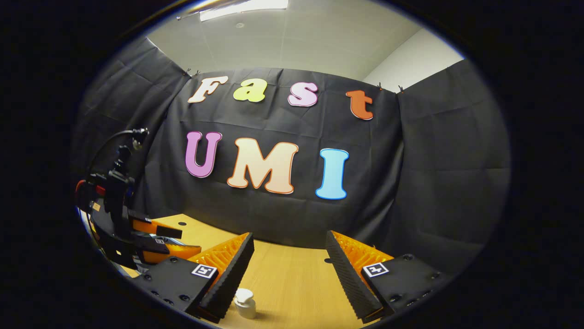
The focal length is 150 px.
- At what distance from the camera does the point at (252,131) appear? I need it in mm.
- 879 mm
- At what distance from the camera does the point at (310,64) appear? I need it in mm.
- 2213 mm
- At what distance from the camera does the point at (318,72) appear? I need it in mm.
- 1007 mm
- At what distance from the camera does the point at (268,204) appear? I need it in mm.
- 795 mm
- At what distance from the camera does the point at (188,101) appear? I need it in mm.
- 942 mm
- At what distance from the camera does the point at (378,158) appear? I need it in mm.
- 835 mm
